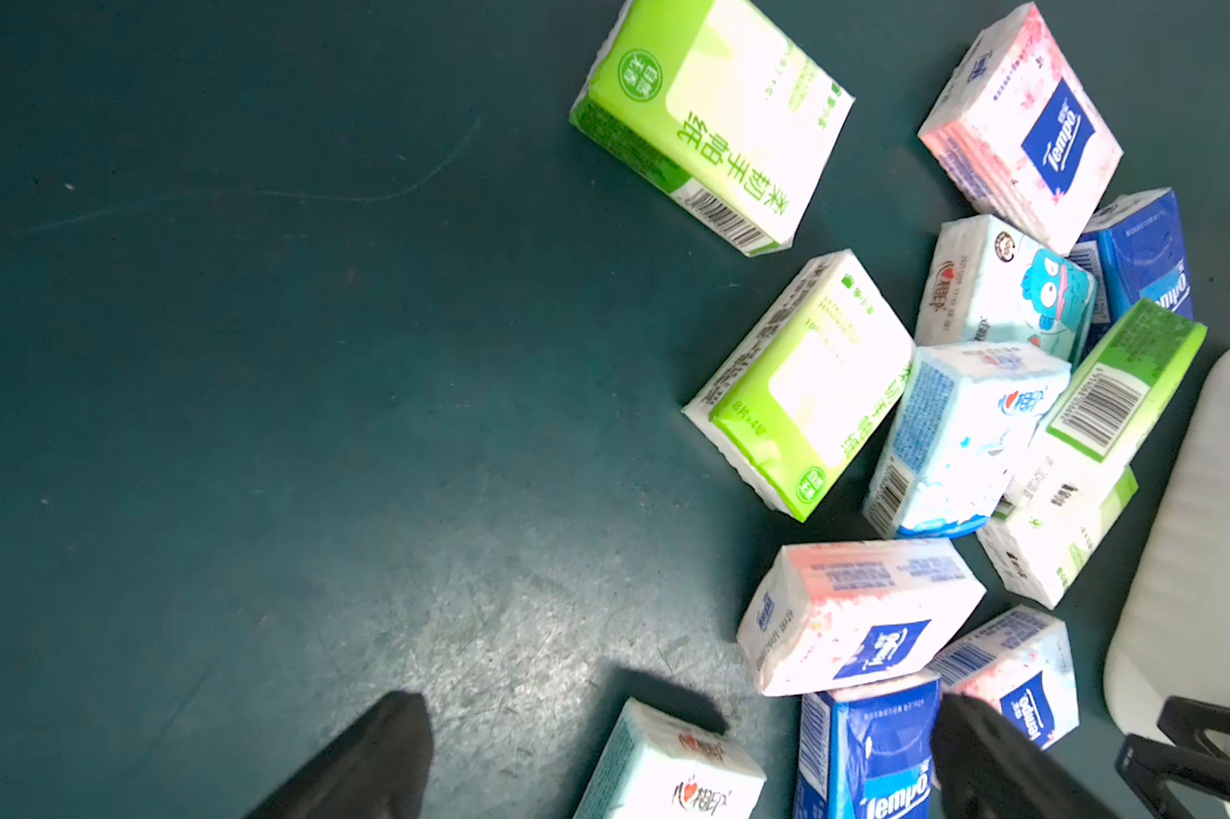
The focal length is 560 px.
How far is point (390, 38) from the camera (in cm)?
15.1
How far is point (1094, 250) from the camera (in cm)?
23.3
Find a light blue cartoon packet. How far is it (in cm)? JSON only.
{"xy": [672, 790], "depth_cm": 17.9}
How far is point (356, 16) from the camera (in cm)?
14.7
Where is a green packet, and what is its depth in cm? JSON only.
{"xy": [717, 109], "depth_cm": 15.9}
